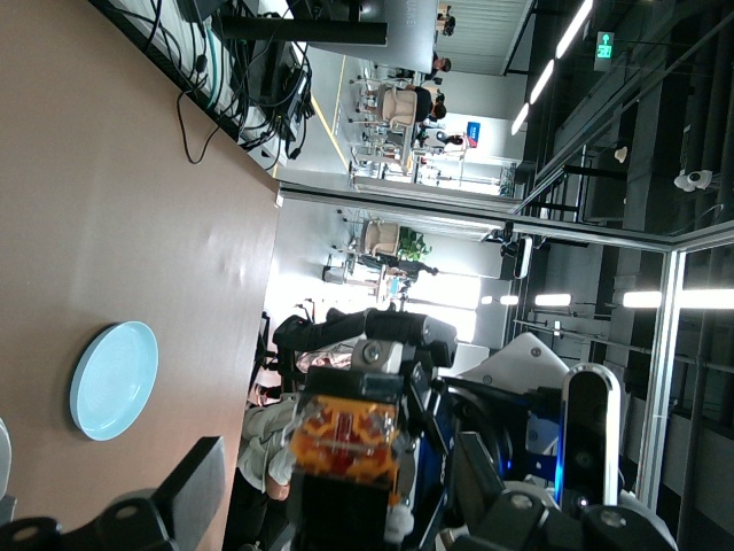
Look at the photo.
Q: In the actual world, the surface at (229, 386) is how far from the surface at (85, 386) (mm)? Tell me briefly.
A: approx 601 millimeters
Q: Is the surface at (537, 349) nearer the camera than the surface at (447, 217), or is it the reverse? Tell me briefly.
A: Going with the surface at (537, 349).
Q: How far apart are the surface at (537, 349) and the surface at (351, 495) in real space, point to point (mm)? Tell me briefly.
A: About 159 millimeters apart.
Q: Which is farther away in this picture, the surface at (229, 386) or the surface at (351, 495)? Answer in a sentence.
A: My answer is the surface at (229, 386).
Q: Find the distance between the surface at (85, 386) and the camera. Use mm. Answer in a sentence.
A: It's roughly 638 millimeters from the lens.
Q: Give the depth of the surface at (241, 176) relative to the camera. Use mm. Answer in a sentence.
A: The surface at (241, 176) sits about 1085 millimeters away.
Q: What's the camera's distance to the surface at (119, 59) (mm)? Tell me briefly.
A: Approximately 620 millimeters.
